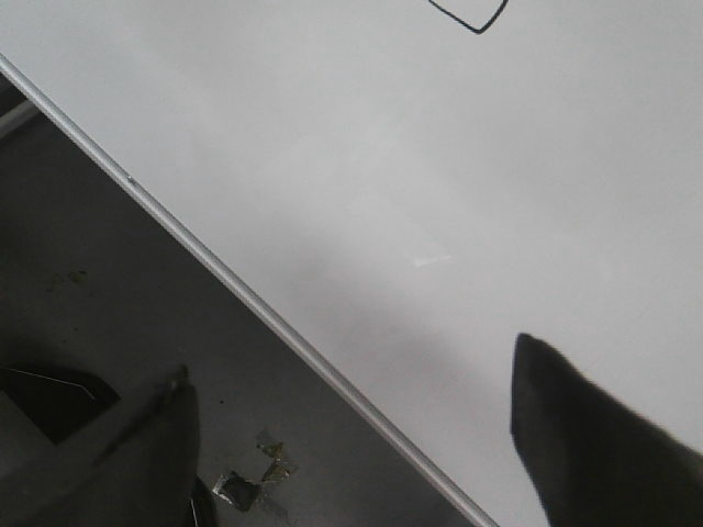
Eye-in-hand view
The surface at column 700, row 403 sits 30.2 cm from the camera.
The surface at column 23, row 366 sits 103.3 cm from the camera.
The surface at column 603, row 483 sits 8.0 cm from the camera.
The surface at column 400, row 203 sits 35.0 cm from the camera.
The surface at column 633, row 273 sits 29.4 cm from the camera.
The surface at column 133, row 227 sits 118.3 cm from the camera.
